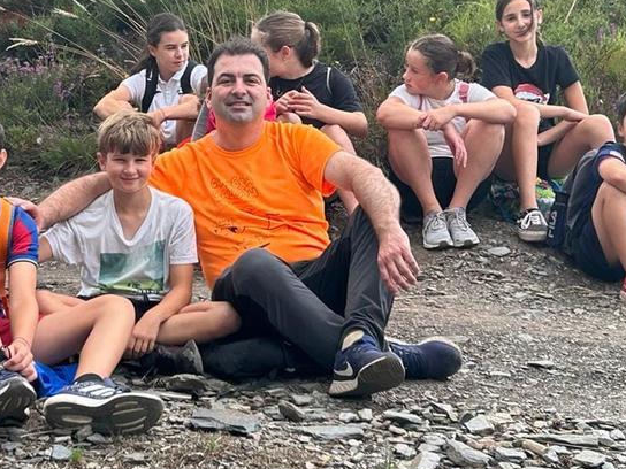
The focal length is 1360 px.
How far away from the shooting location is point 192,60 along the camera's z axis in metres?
8.94

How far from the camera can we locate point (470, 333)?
21.4 feet

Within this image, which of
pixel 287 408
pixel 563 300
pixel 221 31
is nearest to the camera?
pixel 287 408

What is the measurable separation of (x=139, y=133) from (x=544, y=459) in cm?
193

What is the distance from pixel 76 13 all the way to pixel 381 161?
295cm

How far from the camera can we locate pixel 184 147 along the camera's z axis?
5795 mm

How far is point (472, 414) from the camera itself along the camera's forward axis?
5.27m

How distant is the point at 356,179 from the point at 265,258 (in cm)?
47

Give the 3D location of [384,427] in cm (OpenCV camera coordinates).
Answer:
(25, 69, 500)

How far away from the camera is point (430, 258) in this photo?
7.82m

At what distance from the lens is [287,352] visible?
215 inches

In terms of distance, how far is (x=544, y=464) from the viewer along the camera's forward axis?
190 inches

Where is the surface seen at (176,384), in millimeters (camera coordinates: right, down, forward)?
(-526, 578, 5244)

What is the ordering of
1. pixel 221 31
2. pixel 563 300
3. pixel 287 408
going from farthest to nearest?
pixel 221 31 → pixel 563 300 → pixel 287 408

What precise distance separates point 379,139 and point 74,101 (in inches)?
93.4

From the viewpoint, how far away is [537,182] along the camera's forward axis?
842 cm

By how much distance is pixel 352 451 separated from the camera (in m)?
4.73

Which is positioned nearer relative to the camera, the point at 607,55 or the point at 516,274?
the point at 516,274

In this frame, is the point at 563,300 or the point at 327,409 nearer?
the point at 327,409

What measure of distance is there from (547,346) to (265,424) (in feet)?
6.35

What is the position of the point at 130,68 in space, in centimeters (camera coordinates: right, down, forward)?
(-134, -122, 987)

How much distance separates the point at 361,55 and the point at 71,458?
5.94 metres
